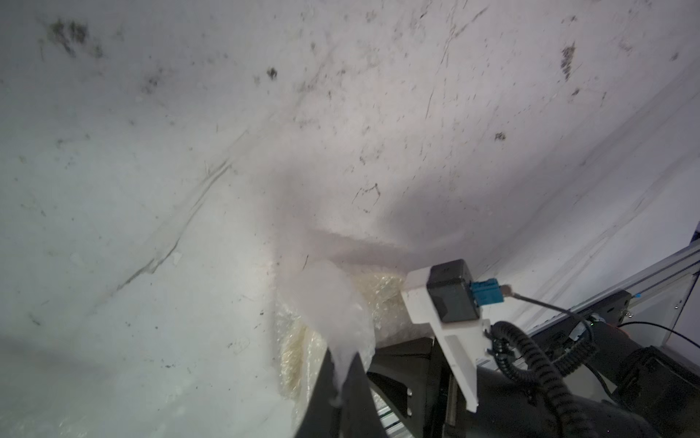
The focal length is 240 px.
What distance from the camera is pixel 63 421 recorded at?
0.193 metres

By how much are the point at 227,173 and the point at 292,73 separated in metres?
0.075

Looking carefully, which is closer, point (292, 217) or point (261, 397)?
point (292, 217)

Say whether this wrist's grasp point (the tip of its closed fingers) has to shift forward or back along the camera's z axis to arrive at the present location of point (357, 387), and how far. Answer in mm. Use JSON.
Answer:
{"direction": "back", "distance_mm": 25}

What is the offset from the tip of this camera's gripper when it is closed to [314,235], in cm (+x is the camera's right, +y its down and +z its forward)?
(-2.6, -3.5, 10.4)

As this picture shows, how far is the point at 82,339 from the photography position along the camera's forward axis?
0.176m

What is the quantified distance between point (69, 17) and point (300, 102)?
119 mm

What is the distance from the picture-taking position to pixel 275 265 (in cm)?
19.9

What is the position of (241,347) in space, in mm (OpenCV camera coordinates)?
(-93, 109, 217)

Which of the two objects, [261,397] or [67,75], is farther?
[261,397]

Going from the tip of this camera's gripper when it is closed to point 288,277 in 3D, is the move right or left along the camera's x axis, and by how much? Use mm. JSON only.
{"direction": "left", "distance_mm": 49}

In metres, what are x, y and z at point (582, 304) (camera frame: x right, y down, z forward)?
(0.350, 0.123, 0.363)

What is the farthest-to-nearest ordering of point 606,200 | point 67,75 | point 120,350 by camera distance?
1. point 606,200
2. point 120,350
3. point 67,75

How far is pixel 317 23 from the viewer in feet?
0.499

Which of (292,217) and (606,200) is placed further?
(606,200)

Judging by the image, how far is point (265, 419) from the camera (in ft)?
0.837

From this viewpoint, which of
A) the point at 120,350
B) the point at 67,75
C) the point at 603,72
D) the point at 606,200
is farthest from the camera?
the point at 606,200

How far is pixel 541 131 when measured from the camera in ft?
0.752

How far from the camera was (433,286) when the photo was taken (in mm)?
163

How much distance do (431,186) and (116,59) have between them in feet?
0.729

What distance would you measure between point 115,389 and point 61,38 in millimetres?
230

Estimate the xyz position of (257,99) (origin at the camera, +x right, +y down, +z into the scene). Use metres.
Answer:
(-0.057, -0.070, 0.157)

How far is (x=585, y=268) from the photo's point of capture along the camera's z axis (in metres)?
0.331

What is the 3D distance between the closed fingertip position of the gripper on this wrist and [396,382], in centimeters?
17.5

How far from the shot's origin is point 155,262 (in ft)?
0.565

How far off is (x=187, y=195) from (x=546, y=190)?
332 millimetres

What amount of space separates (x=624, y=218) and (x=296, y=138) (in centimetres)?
42.3
